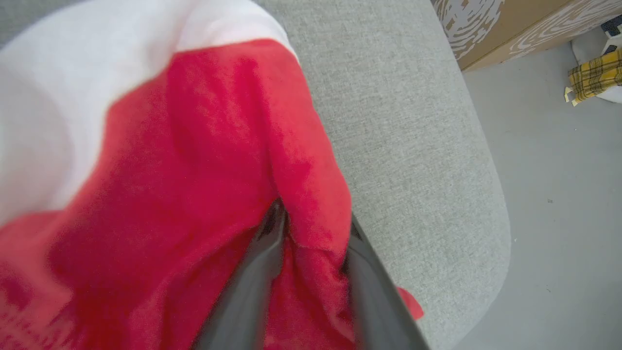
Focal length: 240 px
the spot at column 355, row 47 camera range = 160mm.
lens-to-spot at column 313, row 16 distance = 159mm.
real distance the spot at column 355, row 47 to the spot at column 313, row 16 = 35mm.
